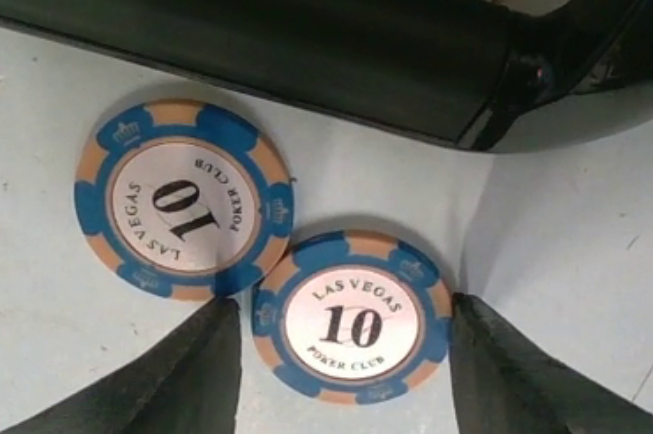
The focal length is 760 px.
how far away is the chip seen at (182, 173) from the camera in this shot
13.6 cm.

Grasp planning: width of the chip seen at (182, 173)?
4.0 cm.

